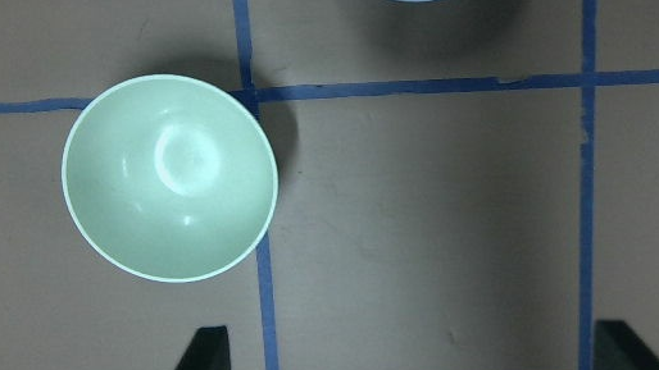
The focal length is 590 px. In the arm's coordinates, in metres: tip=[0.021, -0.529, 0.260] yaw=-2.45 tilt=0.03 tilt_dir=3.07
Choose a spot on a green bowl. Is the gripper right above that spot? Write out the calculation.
Green bowl: pixel (171, 170)
Where the gripper would land: (373, 152)
Offset right in the image ≈ -0.146 m
Offset up in the image ≈ -0.008 m
Image right, in the arm's axes = (cos(yaw), sin(yaw)) = (cos(-2.45), sin(-2.45)) = (-0.770, -0.638)
Image up, in the arm's axes = (-sin(yaw), cos(yaw)) = (0.638, -0.770)
Move = offset right × image right + offset up × image up = -0.146 × (-0.770, -0.638) + (-0.008) × (0.638, -0.770) = (0.107, 0.099) m
Goal = tip + move = (0.021, -0.529) + (0.107, 0.099) = (0.128, -0.430) m
Distance to move = √(0.107² + 0.099²) = 0.146 m
Lined up (within 0.02 m)? 0.146 ≥ 0.02, so no
